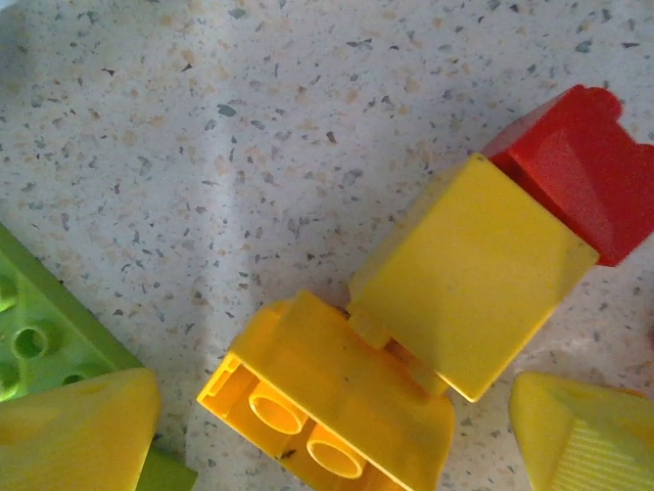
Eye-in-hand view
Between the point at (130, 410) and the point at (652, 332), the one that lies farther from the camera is the point at (652, 332).
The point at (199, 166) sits 0.108 m from the camera.
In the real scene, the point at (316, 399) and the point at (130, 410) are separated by 0.040 m, point to point.
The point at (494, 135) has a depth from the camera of 0.107 m.
